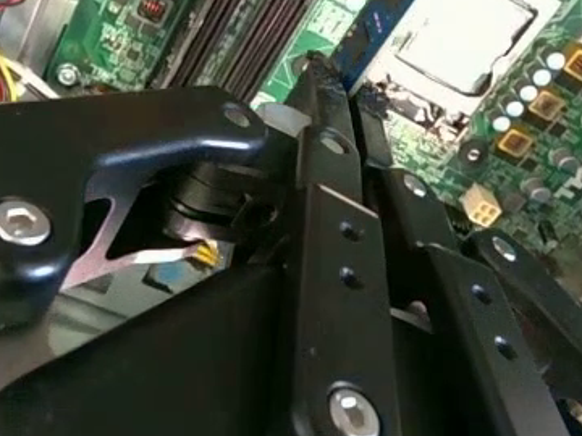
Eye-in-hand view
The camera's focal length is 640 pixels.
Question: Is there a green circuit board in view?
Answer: Yes, a green circuit board is in view.

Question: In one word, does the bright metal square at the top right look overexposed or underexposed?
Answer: Overexposed

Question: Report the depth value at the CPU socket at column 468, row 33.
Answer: 21.2 cm

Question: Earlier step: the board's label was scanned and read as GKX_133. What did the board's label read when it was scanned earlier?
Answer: The board's label read GKX_133.

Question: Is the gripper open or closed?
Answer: Closed or nearly closed

